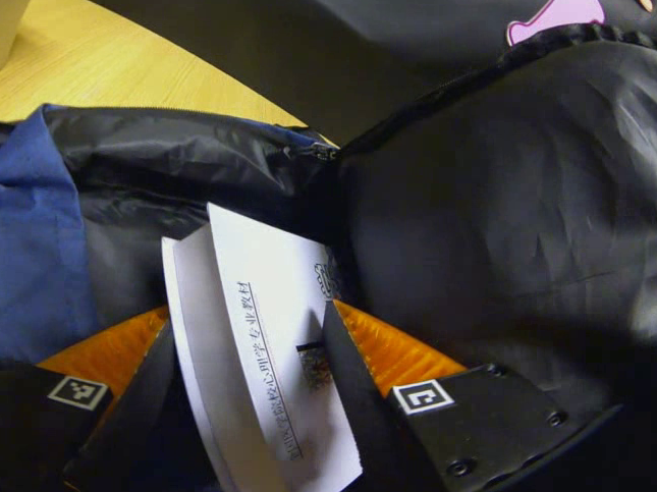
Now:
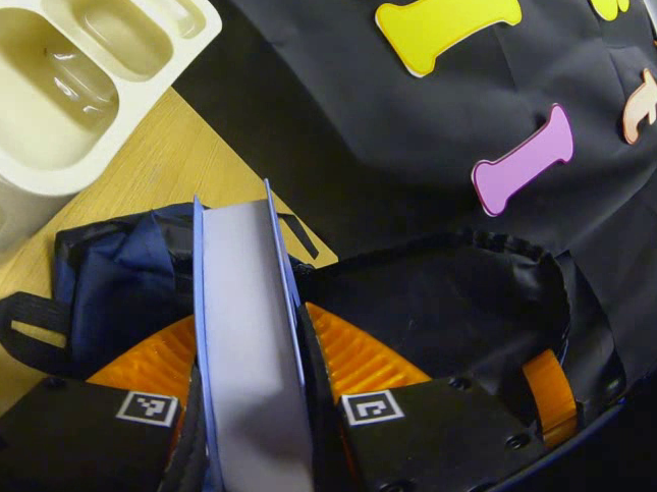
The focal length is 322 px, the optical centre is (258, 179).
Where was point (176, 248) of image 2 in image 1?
[71, 146]
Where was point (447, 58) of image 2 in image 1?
out of view
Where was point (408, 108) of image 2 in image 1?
out of view
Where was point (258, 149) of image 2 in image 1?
[243, 63]
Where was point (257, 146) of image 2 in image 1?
[240, 60]
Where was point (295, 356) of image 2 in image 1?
on the gripper
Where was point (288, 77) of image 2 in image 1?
out of view
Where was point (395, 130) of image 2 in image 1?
[399, 7]
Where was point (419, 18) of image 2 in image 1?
out of view
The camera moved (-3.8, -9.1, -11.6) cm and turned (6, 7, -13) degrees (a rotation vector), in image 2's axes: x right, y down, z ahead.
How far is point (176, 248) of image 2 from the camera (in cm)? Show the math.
Same point in image 1: (71, 146)
Lens distortion: too large to triangulate
Depth by eye ≈ 24.8 cm
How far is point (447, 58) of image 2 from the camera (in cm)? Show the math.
Same point in image 1: out of view, so can't triangulate
Depth by eye ≈ 44.4 cm
